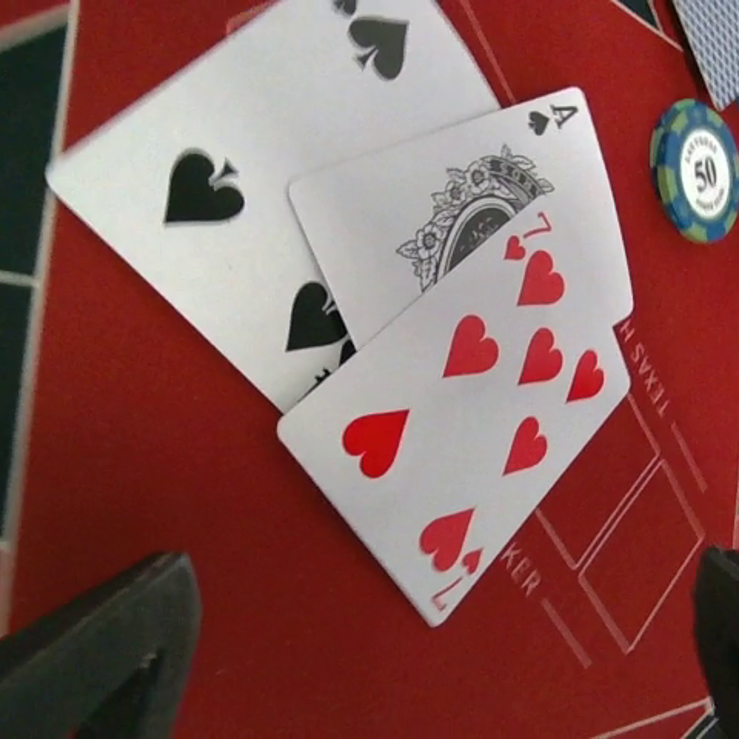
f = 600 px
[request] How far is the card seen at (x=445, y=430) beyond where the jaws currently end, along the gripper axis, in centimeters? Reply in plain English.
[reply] Along where the gripper points, the separation between its tips and the card seen at (x=445, y=430) is 4.2 centimeters.
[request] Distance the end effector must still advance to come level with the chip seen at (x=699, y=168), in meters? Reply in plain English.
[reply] Projected onto the approach axis, the distance from the fingertips to the chip seen at (x=699, y=168) comes to 0.114 meters.
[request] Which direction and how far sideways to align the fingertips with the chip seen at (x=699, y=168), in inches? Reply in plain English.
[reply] Measured left/right from the fingertips, the chip seen at (x=699, y=168) sits 3.0 inches right.
